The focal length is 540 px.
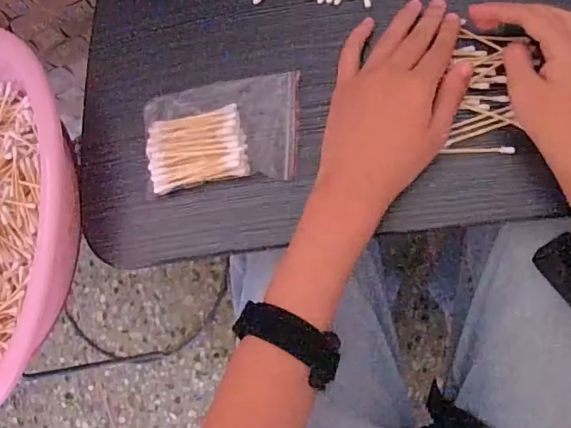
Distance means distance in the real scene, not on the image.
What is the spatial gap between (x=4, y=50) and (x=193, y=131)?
0.213 m

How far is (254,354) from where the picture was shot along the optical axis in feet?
1.012

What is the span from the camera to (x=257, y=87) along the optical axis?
0.376 metres

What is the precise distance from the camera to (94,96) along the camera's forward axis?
0.412 metres

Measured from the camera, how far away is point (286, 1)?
0.392 metres

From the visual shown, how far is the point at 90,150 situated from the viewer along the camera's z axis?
409mm

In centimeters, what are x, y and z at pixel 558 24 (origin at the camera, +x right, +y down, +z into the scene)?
(17.5, -13.6, 31.2)

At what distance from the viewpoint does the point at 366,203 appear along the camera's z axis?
317 mm

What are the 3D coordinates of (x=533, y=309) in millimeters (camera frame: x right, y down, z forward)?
(188, 72, 371)

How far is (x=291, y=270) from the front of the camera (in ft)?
1.053

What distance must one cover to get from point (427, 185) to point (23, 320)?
30.2 cm

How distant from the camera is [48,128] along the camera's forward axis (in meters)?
0.369

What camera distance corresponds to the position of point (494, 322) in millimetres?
400

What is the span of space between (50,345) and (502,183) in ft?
2.837

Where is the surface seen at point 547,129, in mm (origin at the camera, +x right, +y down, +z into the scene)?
(162, -57, 306)
